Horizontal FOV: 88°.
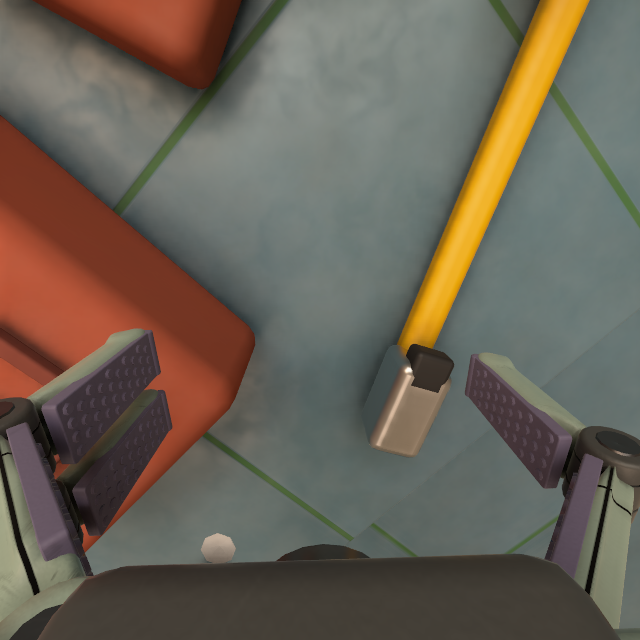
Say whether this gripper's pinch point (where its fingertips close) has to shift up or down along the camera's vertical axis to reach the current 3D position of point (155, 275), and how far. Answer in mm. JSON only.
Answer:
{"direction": "up", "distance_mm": 55}

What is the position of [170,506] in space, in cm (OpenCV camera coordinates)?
(-17.1, 21.4, 37.6)

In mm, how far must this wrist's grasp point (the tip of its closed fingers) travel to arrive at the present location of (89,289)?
138

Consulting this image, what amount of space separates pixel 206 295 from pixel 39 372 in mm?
128

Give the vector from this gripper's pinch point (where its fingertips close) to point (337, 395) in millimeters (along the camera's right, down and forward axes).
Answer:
(20, 57, 214)

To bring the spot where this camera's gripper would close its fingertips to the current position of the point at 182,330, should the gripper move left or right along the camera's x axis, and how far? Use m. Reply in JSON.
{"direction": "left", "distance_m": 0.086}

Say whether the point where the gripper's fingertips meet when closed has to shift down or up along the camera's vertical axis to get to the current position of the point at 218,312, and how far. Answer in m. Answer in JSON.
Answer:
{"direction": "up", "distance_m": 0.029}

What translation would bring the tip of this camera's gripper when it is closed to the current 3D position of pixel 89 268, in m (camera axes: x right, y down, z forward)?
(-0.128, -0.052, 0.054)

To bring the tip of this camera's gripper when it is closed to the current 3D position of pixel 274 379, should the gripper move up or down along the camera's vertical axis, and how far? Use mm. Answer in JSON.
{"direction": "down", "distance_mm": 38}

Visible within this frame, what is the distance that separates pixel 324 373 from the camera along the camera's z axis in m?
0.336

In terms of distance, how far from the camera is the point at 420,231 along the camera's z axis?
0.299 meters

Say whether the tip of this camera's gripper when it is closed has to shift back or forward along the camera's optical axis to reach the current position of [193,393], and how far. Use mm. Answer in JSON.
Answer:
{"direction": "forward", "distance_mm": 63}

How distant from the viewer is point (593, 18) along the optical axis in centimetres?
25.7

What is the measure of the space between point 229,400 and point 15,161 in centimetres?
20.5

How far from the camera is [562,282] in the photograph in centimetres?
32.0

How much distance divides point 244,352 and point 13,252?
145mm

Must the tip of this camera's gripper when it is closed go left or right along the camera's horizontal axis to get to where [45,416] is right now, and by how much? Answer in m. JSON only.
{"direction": "left", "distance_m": 0.064}

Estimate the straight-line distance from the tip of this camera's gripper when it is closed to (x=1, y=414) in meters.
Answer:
0.090

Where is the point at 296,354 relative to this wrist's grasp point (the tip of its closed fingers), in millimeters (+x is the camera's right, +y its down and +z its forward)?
(-22, 12, 198)

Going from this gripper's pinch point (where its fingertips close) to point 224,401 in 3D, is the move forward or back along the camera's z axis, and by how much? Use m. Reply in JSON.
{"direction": "forward", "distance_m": 0.071}
